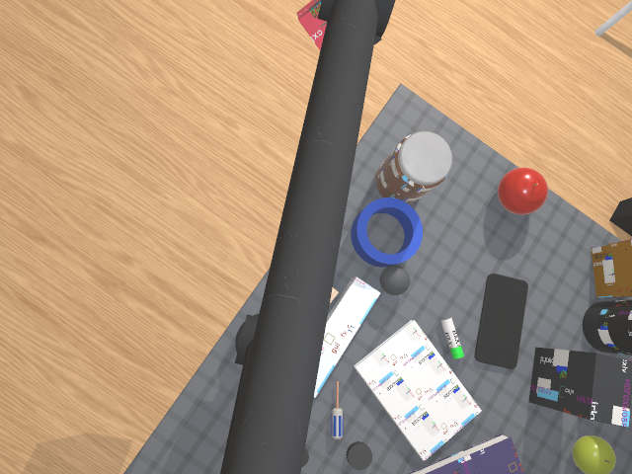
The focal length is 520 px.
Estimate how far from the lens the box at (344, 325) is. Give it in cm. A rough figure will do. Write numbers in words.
eighty-one centimetres
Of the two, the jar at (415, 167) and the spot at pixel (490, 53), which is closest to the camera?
the jar at (415, 167)
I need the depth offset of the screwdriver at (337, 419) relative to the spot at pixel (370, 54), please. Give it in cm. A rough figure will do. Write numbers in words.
twenty-nine centimetres
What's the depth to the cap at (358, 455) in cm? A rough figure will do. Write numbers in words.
eighty centimetres
